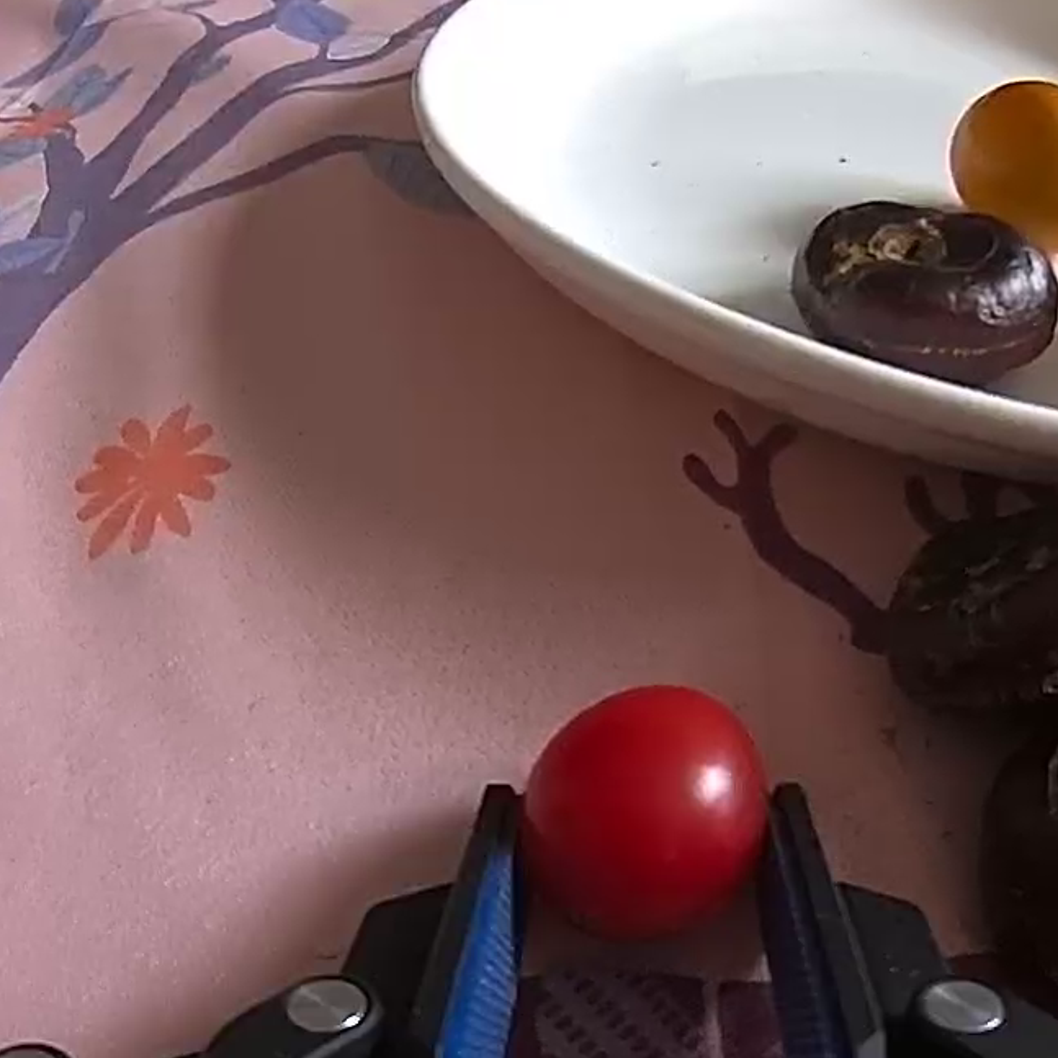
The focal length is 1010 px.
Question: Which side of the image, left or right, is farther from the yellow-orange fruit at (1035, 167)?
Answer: left

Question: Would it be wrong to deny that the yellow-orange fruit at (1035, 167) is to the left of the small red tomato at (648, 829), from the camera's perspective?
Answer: no

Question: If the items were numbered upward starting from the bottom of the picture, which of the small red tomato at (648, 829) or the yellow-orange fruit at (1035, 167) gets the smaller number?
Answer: the small red tomato

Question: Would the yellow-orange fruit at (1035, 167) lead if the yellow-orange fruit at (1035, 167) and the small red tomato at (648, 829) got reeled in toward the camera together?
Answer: no

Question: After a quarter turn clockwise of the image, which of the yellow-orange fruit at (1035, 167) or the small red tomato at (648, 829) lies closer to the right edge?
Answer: the yellow-orange fruit

